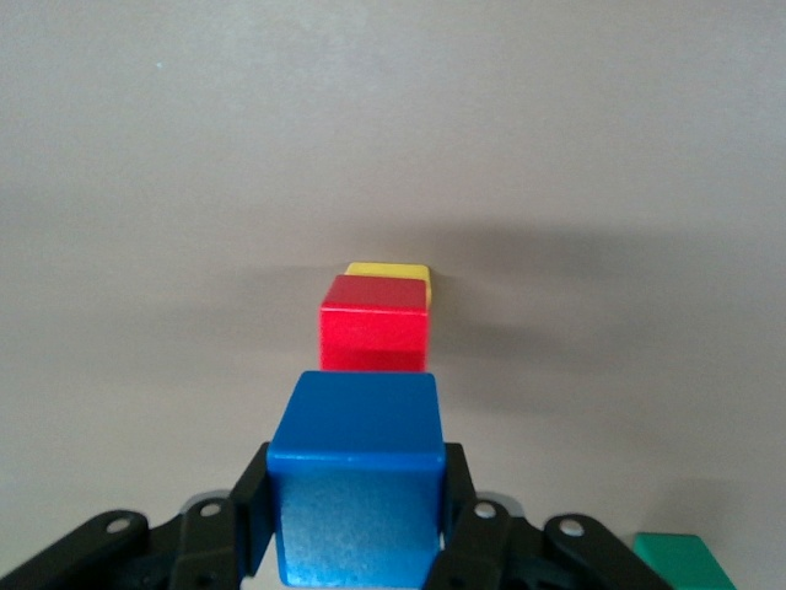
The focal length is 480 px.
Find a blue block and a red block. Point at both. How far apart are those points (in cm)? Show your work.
Blue block: pixel (356, 486), depth ~ 13.0 cm
Red block: pixel (375, 323), depth ~ 20.5 cm
Difference in the image plane ~ 4.0 cm
Depth difference = 20.5 - 13.0 = 7.5 cm
Total distance = sqrt(difference in the image plane**2 + depth difference**2) = sqrt(4.0**2 + 7.5**2) = 8.5 cm
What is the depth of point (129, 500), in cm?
37.2
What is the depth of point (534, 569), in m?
0.103
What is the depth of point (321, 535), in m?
0.135
